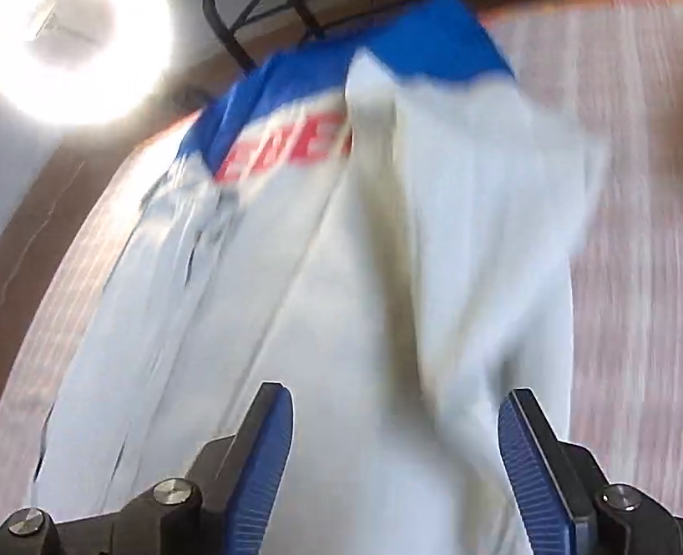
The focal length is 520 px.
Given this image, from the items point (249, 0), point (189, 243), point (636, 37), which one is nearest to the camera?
point (636, 37)

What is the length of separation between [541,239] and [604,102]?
0.528 ft

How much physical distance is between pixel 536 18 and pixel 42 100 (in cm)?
64.9

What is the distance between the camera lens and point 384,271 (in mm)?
318

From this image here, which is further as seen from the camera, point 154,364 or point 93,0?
point 93,0

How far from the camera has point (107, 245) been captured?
25.25 inches

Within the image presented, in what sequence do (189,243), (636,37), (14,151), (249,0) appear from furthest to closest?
1. (14,151)
2. (249,0)
3. (189,243)
4. (636,37)

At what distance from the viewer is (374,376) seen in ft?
0.922

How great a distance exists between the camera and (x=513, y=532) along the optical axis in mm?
193

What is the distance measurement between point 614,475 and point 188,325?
1.044ft

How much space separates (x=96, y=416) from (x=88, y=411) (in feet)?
0.048

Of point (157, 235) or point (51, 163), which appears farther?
point (51, 163)

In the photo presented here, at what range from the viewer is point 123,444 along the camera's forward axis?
363 mm

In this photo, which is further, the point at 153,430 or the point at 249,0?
the point at 249,0

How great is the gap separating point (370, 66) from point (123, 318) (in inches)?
12.11

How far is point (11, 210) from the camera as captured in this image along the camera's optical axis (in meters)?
2.435

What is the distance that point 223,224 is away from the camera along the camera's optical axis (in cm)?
43.7

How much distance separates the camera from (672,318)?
21.1 cm

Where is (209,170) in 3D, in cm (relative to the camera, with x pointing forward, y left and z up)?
(50.2, 13.4, 10.7)

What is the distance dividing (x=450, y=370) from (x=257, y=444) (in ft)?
0.424

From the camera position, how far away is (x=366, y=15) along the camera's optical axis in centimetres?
127.1

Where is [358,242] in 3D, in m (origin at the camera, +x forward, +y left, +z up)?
(0.344, -0.011, 0.023)

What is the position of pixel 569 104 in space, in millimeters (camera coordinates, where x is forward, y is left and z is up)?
(331, -163, 125)
